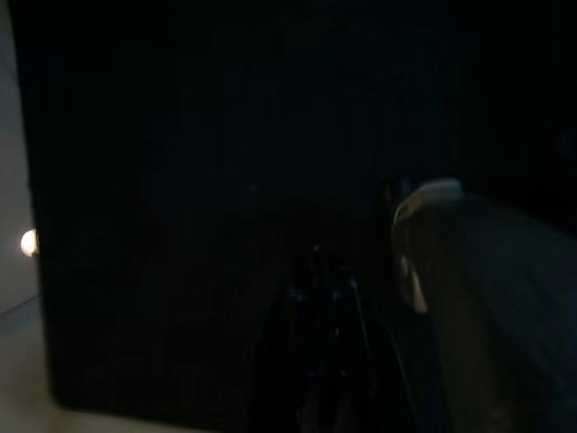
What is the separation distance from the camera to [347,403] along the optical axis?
2.68 inches

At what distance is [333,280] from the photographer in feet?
0.254

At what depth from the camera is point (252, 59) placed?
1.793 ft

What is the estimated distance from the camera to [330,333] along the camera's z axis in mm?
71

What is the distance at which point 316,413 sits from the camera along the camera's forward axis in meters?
0.069
